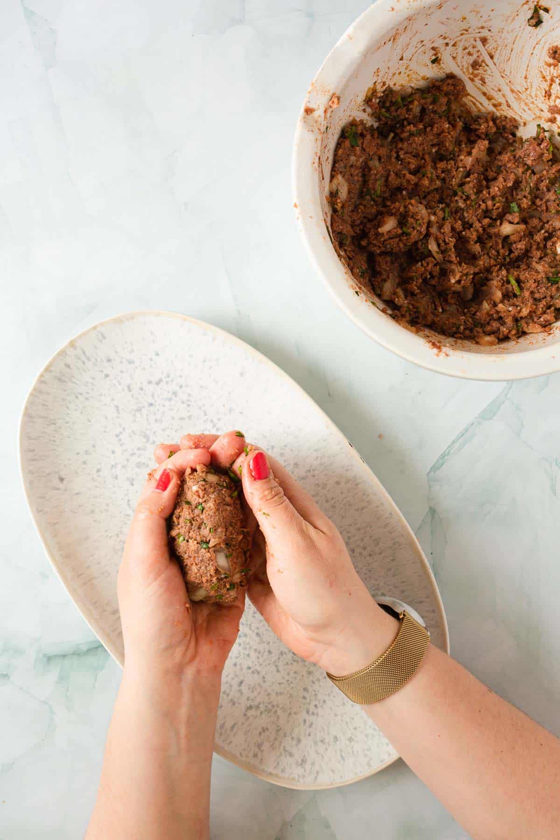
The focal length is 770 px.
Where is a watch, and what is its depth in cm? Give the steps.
Location: (388, 660)
Edges: (357, 702), (420, 616)
Apparent span = sqrt((420 - 357)**2 + (702 - 616)**2) = 107 px
True span ~ 6.7 cm
Distance = focal length * true span / apparent span = 770 * 6.7 / 107 = 48.2 cm
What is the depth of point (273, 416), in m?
0.533
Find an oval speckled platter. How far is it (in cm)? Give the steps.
Location: (94, 516)
Edges: (84, 335), (383, 765)
Apparent span = sqrt((383 - 84)**2 + (765 - 335)**2) = 524 px
True span ~ 36.6 cm
Distance = focal length * true span / apparent span = 770 * 36.6 / 524 = 53.8 cm
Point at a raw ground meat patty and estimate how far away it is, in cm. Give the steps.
Location: (211, 535)
Edges: (200, 465), (217, 602)
Apparent span = sqrt((217 - 200)**2 + (602 - 465)**2) = 138 px
True span ~ 8.4 cm
Distance = focal length * true span / apparent span = 770 * 8.4 / 138 = 46.9 cm
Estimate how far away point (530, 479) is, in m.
0.558
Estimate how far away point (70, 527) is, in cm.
55.1
